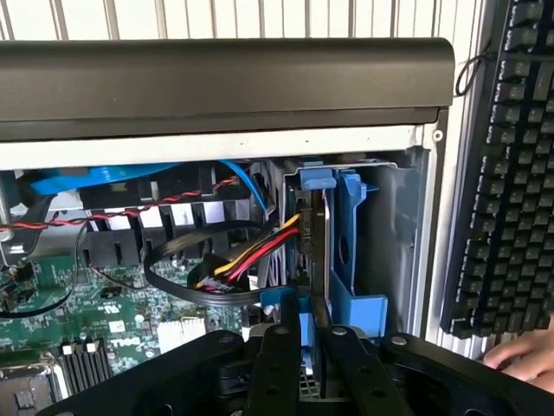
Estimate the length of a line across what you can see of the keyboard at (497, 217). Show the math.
Real size ≈ 30.5 cm
Edges: (497, 40), (497, 334)
Apparent size = 334 - 40 = 294 px
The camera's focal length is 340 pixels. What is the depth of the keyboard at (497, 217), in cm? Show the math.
Distance from the camera = focal length × real size / apparent size = 340 × 30.5 / 294 = 35.3 cm
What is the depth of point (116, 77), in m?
0.132
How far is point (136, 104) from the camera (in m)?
0.135
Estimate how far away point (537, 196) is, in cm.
33.8
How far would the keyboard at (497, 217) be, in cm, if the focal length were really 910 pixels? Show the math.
Distance from the camera = focal length × real size / apparent size = 910 × 30.5 / 294 = 94.4 cm
